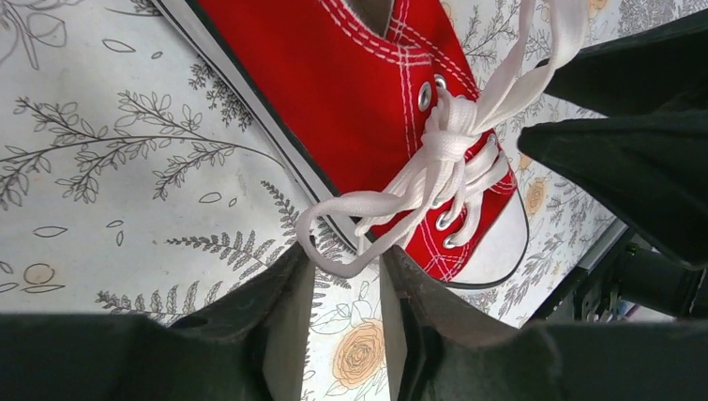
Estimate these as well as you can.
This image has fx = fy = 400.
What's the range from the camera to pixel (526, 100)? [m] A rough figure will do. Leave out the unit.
0.13
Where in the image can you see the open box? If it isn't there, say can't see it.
can't see it
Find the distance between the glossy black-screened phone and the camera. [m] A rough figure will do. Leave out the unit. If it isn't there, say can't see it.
can't see it
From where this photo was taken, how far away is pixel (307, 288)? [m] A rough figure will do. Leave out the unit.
0.12
